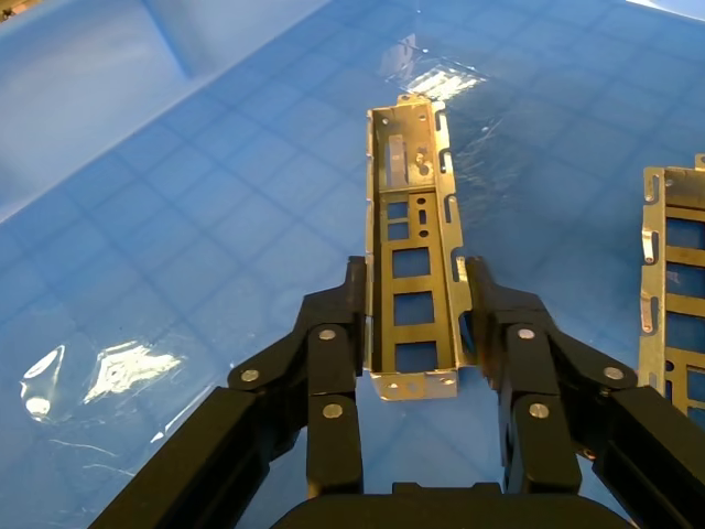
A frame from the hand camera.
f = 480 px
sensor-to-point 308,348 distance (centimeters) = 11.6
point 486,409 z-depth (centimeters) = 16.0
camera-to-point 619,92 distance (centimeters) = 22.7
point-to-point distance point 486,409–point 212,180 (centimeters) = 17.4
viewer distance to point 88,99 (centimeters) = 25.3
